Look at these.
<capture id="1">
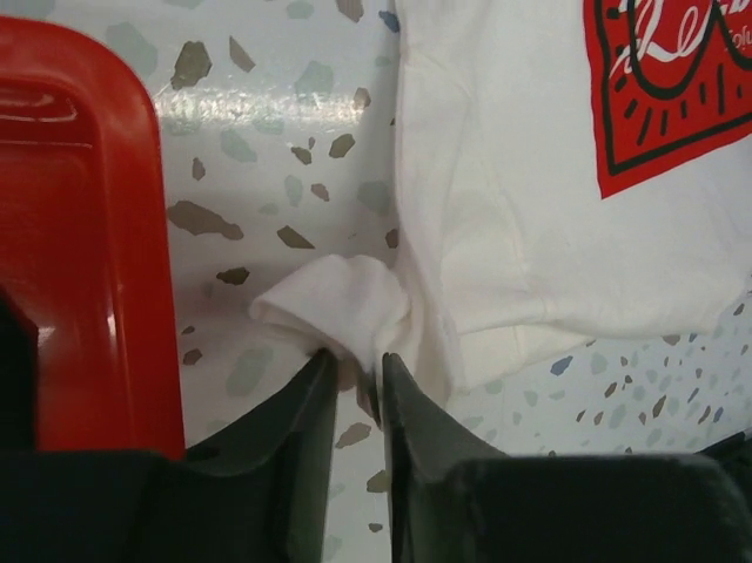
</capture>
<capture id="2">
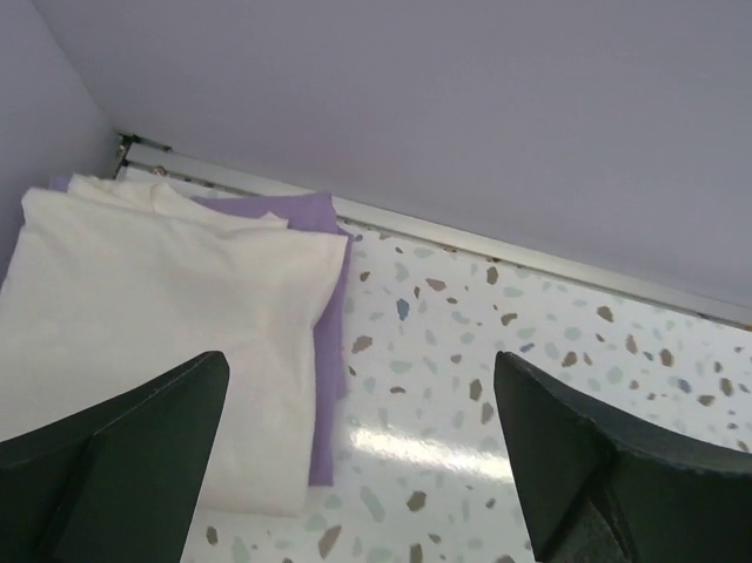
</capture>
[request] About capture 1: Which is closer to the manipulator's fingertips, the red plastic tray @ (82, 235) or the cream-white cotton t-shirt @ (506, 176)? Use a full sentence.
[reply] For the red plastic tray @ (82, 235) versus the cream-white cotton t-shirt @ (506, 176), the item nearer the tool tip is the red plastic tray.
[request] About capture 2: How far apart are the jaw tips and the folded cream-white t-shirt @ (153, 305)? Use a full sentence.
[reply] From the end effector fingertips to the folded cream-white t-shirt @ (153, 305) it is 0.277 m.
